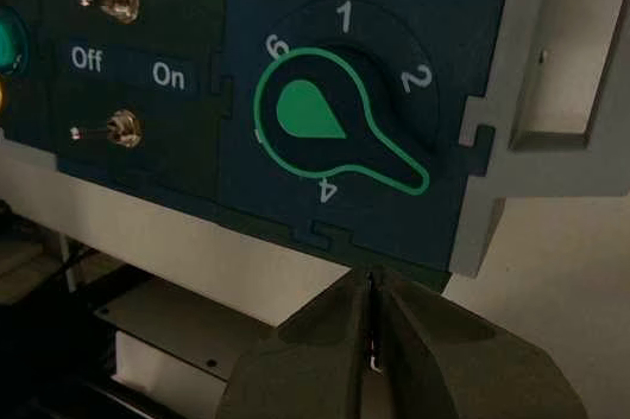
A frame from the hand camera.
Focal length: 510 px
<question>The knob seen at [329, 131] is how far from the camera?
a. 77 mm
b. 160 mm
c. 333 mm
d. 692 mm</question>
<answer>b</answer>
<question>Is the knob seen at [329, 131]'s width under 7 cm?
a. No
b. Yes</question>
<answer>b</answer>
